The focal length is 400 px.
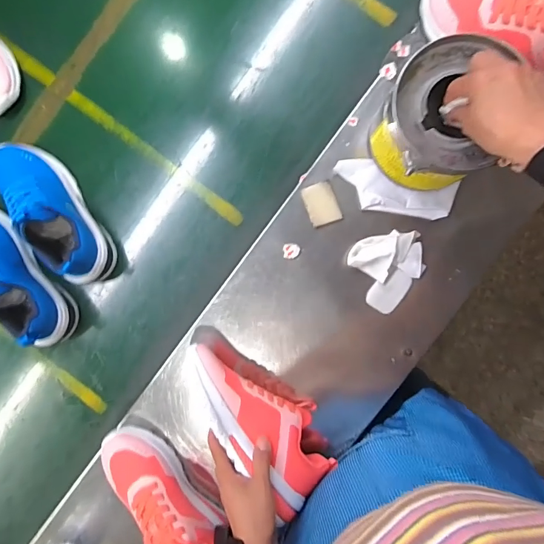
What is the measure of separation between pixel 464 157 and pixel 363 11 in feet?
0.93

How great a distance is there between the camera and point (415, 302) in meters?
0.55

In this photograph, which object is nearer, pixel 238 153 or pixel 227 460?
pixel 227 460

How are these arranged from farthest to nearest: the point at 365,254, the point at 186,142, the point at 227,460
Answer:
the point at 186,142, the point at 365,254, the point at 227,460

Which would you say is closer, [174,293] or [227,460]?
[227,460]

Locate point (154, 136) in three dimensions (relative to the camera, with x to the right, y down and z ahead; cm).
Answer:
(-17.7, -20.3, 57.2)

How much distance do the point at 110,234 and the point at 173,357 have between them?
0.20m

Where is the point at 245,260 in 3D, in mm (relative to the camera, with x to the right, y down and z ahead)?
(-40, -17, 543)

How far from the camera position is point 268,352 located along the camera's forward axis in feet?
1.75

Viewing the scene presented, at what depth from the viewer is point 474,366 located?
1.24 m

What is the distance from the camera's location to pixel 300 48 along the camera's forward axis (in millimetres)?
587

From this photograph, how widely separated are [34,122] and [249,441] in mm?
539

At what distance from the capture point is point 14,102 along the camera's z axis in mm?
545

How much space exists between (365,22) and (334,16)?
0.147 ft

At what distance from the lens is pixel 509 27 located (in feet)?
1.56

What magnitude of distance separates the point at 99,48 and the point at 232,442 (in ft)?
1.90

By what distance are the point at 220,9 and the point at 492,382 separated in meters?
1.20

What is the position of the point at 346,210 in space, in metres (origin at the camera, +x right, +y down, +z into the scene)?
(0.094, -0.083, 0.539)

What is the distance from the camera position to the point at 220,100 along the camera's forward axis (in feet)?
1.93

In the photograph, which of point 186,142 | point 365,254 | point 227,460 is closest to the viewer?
point 227,460

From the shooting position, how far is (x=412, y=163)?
0.43 m

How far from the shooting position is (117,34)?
56.4cm

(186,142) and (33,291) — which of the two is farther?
(186,142)
